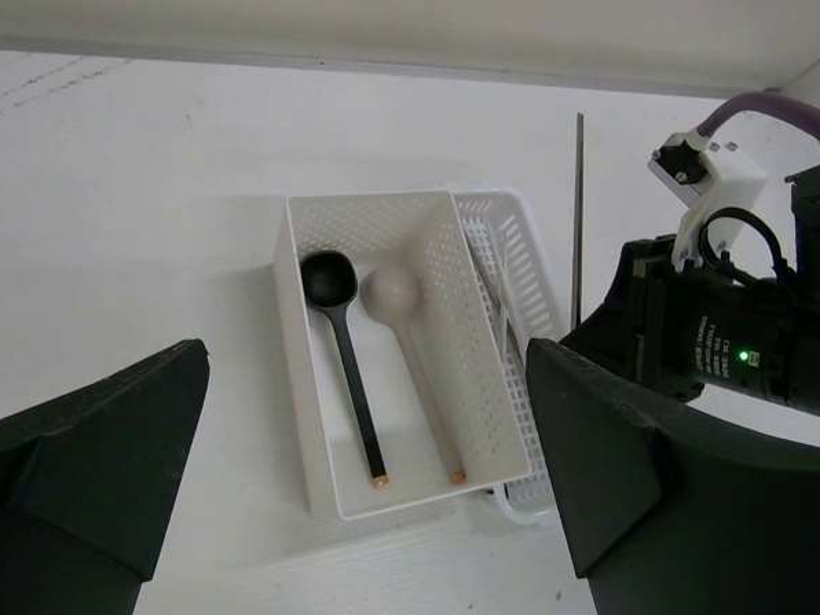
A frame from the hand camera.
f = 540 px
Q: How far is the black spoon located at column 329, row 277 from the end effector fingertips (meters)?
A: 0.271 m
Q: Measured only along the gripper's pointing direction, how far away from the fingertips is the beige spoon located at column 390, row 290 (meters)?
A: 0.186 m
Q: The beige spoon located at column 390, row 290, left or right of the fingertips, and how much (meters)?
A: right by 0.011 m
